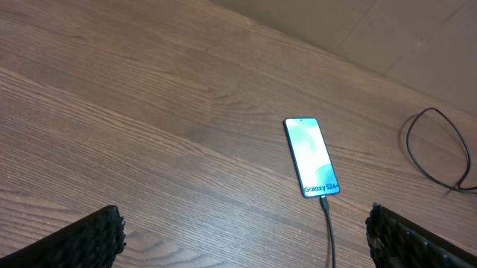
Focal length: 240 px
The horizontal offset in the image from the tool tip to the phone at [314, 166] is 14.0 centimetres right.
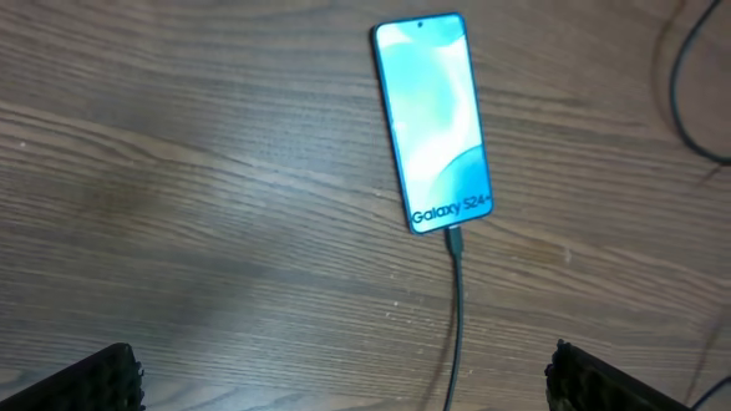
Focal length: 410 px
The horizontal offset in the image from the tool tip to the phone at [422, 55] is 6.6 centimetres right.
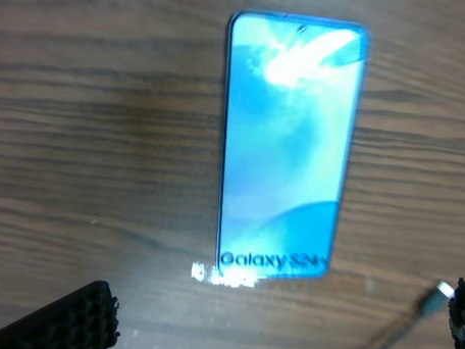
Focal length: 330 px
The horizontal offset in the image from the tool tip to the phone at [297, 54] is 1.3 centimetres right.
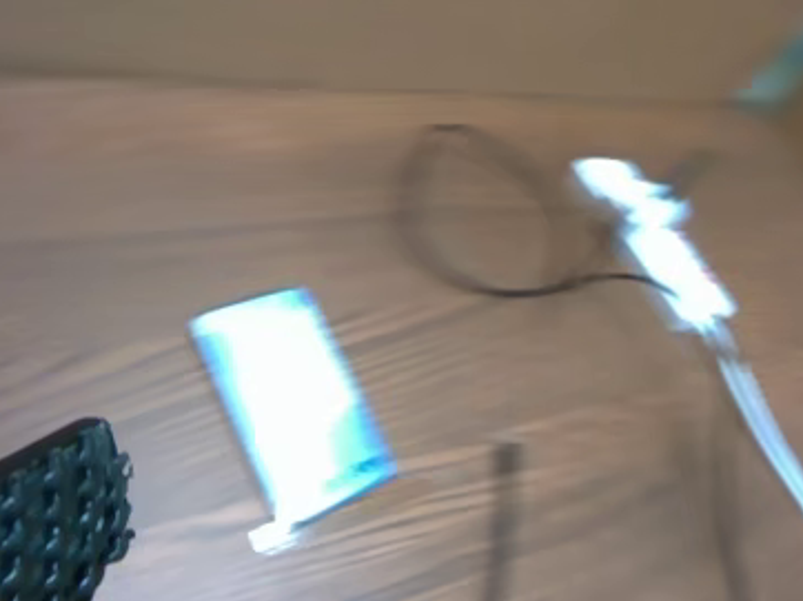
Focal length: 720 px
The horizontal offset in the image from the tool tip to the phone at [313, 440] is 10.3 centimetres left.
